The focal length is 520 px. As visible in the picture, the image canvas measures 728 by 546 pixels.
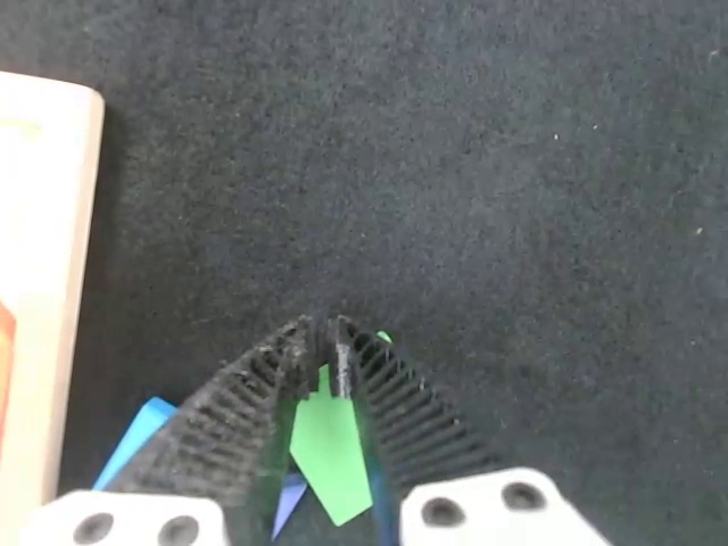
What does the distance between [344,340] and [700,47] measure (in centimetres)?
12.5

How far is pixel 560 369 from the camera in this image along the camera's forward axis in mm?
138

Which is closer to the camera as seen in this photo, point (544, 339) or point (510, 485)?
point (510, 485)

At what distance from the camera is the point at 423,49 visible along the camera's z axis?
0.13 metres

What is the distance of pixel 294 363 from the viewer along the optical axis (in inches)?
4.30

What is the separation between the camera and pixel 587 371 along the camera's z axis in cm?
13.9

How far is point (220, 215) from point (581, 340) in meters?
0.10

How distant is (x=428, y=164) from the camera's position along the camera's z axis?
0.438ft

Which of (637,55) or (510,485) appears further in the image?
(637,55)

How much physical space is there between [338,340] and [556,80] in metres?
0.09

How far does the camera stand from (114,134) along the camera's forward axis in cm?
12.7

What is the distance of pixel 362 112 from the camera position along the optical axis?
0.13 metres

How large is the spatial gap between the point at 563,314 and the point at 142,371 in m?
0.11

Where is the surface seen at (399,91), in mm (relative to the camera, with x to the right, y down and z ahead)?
(11, -44, 132)

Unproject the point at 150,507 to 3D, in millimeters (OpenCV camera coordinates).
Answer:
(-29, 34, 72)

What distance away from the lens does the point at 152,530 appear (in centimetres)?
6.9

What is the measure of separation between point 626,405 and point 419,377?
7.2 cm

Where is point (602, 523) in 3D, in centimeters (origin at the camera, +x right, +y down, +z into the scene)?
(6.7, 7.1, 14.1)

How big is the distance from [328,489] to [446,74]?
4.23 inches

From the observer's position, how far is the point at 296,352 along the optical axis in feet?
0.36
